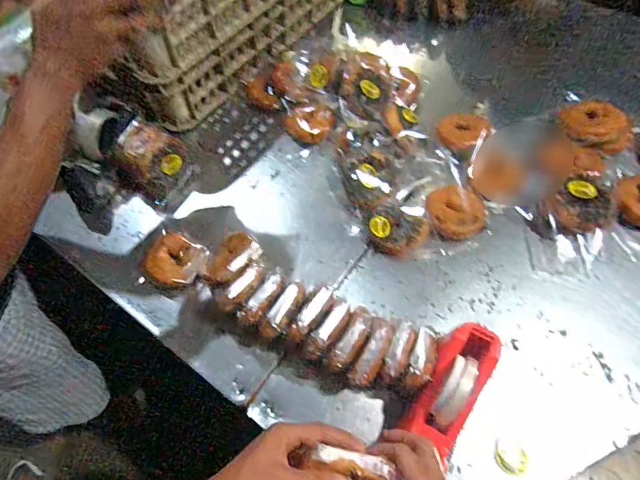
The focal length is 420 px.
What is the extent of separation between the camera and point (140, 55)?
2.382ft

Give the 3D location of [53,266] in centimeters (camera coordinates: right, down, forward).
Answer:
(-49.7, 4.9, 74.7)

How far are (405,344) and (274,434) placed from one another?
0.786ft

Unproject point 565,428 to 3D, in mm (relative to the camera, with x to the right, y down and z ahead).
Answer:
(336, 260, 591)

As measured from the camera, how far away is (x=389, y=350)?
561mm

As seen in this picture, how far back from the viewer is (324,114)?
2.760ft

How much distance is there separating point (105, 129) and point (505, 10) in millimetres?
888

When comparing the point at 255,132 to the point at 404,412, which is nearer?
the point at 404,412

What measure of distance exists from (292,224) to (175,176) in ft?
0.791

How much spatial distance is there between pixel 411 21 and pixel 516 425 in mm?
904

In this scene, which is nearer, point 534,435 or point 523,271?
point 534,435

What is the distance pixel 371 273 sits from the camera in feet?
2.371

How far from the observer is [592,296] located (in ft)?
2.255

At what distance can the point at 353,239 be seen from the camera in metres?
0.751

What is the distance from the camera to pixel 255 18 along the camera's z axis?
86.3 centimetres

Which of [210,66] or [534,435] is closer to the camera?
[534,435]

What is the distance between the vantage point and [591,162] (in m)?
0.779

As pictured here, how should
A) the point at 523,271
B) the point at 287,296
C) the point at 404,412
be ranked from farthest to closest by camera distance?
the point at 523,271 → the point at 287,296 → the point at 404,412

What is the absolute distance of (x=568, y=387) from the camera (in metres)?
0.626

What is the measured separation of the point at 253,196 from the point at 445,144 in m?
0.383

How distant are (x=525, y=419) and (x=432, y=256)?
0.275 metres

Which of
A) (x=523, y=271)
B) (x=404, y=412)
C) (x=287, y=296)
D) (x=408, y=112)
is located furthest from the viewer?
(x=408, y=112)

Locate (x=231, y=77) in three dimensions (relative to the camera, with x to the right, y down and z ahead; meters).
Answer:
(-0.195, -0.352, 0.901)
